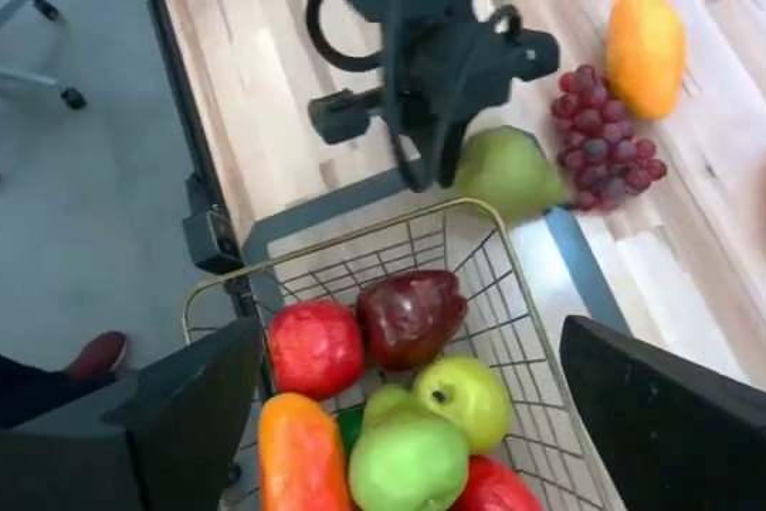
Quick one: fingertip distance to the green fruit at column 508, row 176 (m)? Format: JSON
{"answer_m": 0.275}
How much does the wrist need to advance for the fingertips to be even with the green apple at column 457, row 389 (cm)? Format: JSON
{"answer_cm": 17.5}
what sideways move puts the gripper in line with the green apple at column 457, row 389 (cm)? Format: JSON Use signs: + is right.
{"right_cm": 5.4}
